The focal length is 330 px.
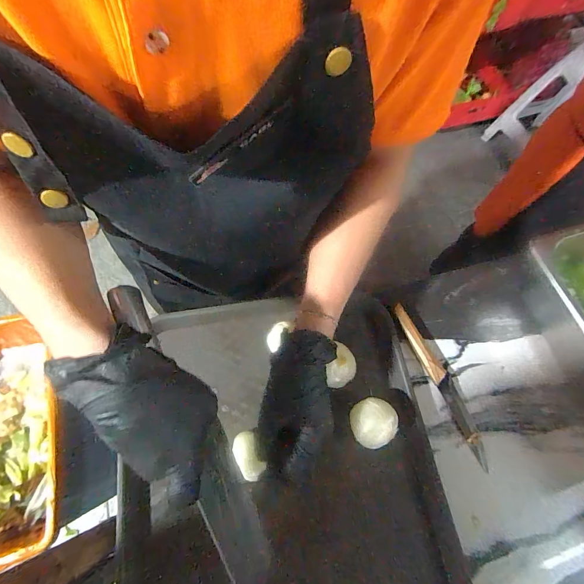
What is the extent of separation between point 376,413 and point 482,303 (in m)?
0.247

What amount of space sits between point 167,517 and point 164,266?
27.1 cm

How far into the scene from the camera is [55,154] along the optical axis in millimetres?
202

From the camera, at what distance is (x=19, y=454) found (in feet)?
2.418

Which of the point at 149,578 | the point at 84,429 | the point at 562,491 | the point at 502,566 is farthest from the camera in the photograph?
the point at 84,429

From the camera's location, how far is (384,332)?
44.4cm

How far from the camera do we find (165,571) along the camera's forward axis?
337 millimetres

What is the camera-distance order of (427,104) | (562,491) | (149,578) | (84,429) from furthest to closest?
(84,429) → (562,491) → (149,578) → (427,104)

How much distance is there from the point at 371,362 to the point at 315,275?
16.3 cm

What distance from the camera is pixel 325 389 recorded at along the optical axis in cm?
36.2

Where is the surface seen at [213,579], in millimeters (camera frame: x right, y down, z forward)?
(-82, 298, 345)

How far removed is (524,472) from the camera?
40.3cm

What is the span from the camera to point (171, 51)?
0.162 meters

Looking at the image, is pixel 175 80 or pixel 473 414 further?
pixel 473 414

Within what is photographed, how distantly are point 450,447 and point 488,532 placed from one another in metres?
0.091

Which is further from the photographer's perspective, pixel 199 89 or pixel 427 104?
pixel 427 104

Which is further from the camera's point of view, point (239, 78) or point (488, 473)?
point (488, 473)

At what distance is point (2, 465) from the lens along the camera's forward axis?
73.0 centimetres

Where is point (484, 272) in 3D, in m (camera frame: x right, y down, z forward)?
(0.284, -0.029, 0.499)

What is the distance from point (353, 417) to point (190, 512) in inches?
8.19

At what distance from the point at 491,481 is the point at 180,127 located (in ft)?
1.578

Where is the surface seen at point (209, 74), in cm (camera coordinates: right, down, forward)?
(-4.5, -11.7, 17.9)

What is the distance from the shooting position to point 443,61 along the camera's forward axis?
0.782ft
